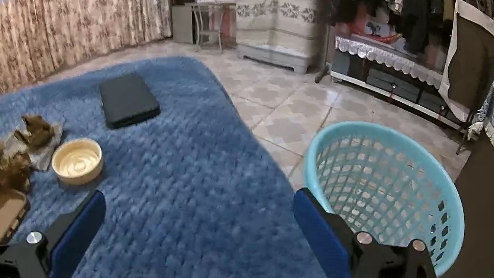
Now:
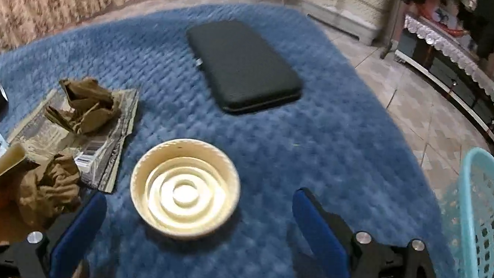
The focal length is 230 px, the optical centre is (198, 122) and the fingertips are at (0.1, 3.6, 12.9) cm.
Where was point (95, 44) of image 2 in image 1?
[43, 97]
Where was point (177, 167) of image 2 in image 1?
[77, 154]
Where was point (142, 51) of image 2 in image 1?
[71, 100]
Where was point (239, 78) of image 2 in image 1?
[120, 108]
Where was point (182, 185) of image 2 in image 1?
[78, 162]
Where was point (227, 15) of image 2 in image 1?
[129, 70]
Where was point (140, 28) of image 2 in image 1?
[73, 85]
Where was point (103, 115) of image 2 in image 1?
[45, 134]
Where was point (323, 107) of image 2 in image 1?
[170, 117]
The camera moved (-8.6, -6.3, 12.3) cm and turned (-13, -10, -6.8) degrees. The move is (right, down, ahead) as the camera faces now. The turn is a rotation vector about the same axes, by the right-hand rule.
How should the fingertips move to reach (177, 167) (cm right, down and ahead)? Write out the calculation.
In image 1: (77, 154)
Lens distortion: large, but it has little effect on this depth
Corrected for the turn = (77, 154) rotated by (13, 10, 6.8) degrees = (125, 90)
Parallax in y = 90 − 167 = -77 px
Pixels from centre = 90 − 122 = -32 px
Depth = (focal length × move down − pixels from centre × move ahead) / parallax = (230 × (-6.3) − (-32) × 12.3) / (-77) = (-1449 − (-393.6)) / (-77) = -1055.4 / (-77) = 13.7 cm
Right of the camera = (x − centre x) × depth / focal length = (177 − 198) × 13.7 / 230 = -1.3 cm
Down from the camera = (y − centre y) × depth / focal length = (167 − 122) × 13.7 / 230 = 2.7 cm
From the fingertips = (right, down, depth) − fingertips = (-1.3, 2.7, 13.7) − (0.1, 3.6, 12.9) = (-1.4, -0.9, 0.8) cm
Between the fingers? maybe
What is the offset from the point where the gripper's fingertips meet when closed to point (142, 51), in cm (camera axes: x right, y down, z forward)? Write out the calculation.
In image 1: (71, 100)
Lens distortion: too large to triangulate
Depth by eye ≈ 26.6 cm
Right of the camera ≈ -6.9 cm
Down from the camera ≈ -8.7 cm
From the fingertips = (right, down, depth) − fingertips = (-6.9, -8.7, 26.6) − (0.1, 3.6, 12.9) = (-7.0, -12.3, 13.7) cm
Between the fingers? no
